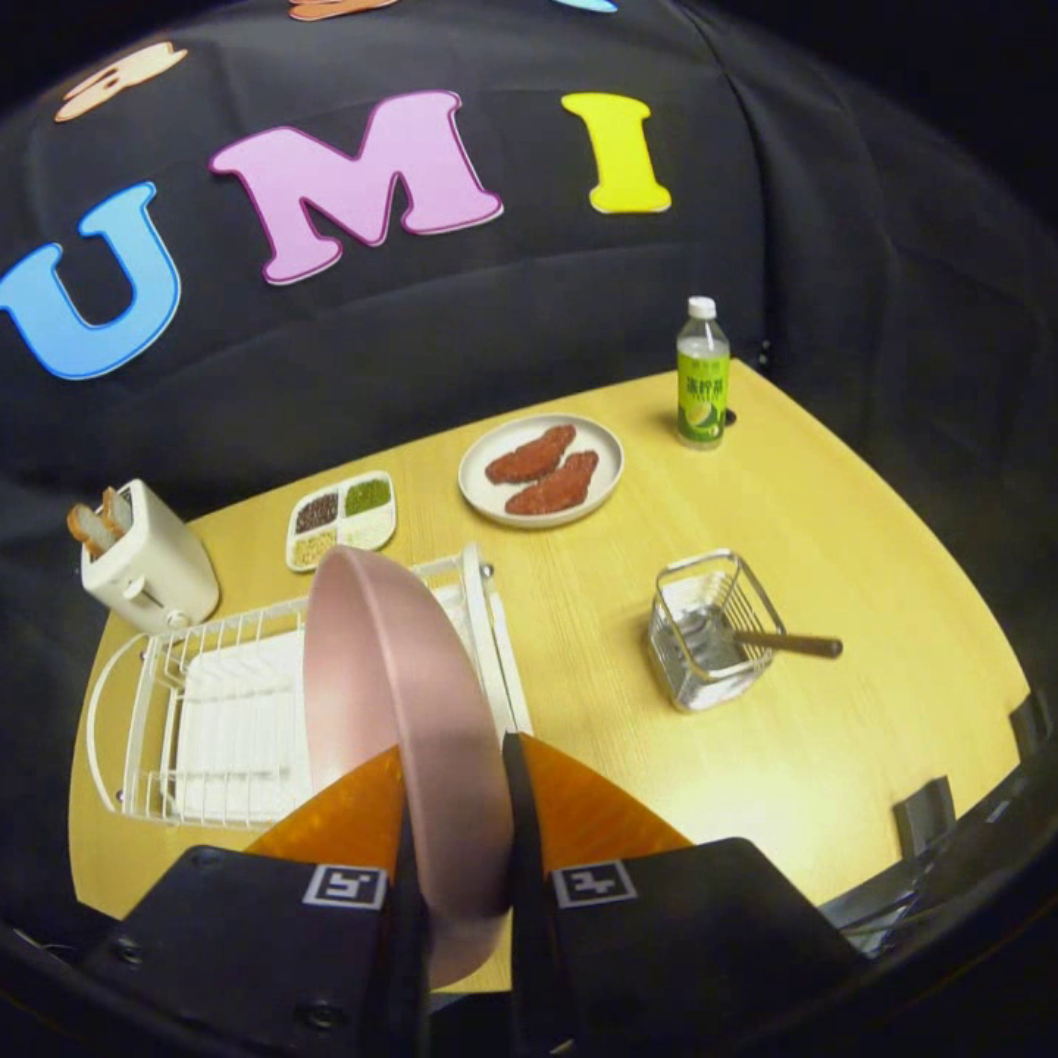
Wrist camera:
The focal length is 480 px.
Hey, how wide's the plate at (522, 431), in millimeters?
around 199 millimeters
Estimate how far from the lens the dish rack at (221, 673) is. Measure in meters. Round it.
around 0.47 meters
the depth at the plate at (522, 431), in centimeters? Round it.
around 62 centimeters
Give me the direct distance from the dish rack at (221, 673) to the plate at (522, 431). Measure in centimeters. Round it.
around 51 centimeters
